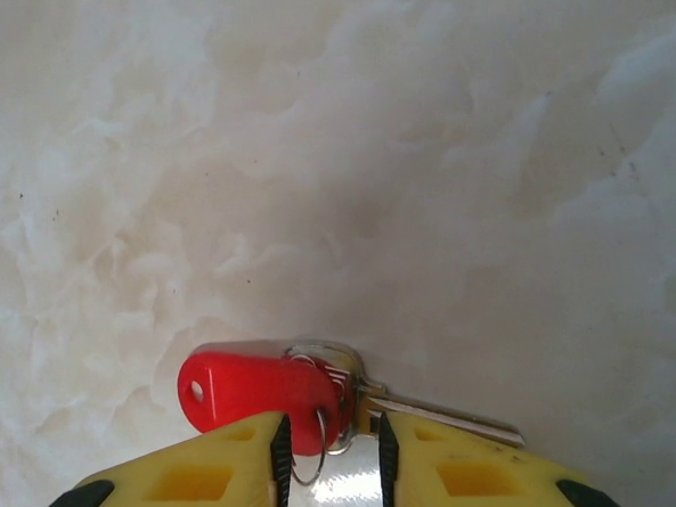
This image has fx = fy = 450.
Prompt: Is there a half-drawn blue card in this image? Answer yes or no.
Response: No.

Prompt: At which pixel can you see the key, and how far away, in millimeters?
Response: (253, 391), 104 mm

